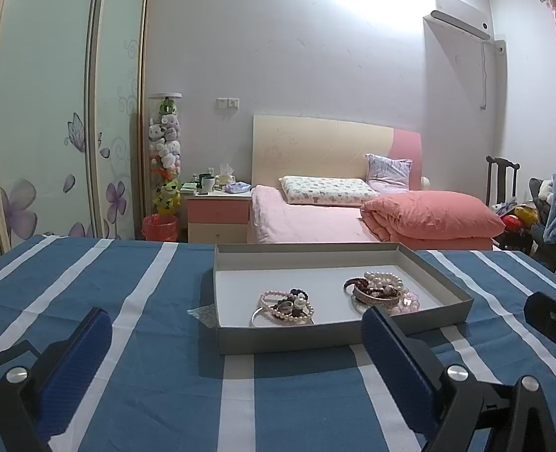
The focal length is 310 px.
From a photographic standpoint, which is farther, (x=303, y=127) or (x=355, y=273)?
(x=303, y=127)

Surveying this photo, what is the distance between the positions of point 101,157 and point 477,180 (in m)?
3.303

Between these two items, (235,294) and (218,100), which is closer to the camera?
(235,294)

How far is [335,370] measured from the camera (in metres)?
0.267

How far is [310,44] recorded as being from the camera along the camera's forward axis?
2.133m

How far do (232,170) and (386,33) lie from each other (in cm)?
183.8

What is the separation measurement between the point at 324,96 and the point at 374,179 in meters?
0.767

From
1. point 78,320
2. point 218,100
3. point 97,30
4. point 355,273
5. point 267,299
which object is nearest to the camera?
point 78,320

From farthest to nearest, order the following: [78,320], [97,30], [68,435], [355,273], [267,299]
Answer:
[97,30] > [355,273] > [267,299] > [78,320] > [68,435]

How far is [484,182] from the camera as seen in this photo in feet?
8.816

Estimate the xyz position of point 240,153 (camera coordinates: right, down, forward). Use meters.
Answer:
(-0.283, -0.569, 2.324)

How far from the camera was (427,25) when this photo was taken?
2.162 metres

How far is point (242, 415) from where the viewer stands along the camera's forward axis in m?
0.209

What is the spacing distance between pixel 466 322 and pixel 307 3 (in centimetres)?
257.0

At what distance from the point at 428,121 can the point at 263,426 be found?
112.38 inches

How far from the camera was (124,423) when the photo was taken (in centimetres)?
17.7

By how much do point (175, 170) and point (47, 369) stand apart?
7.304 ft

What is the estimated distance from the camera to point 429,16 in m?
2.083

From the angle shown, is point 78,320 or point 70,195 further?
point 70,195

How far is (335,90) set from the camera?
7.453 feet

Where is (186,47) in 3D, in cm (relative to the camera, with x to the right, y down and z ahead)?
(-67.1, -140.5, 201.5)

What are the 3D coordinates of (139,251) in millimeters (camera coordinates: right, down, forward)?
(-235, 44, 480)

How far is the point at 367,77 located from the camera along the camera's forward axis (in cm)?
226.4
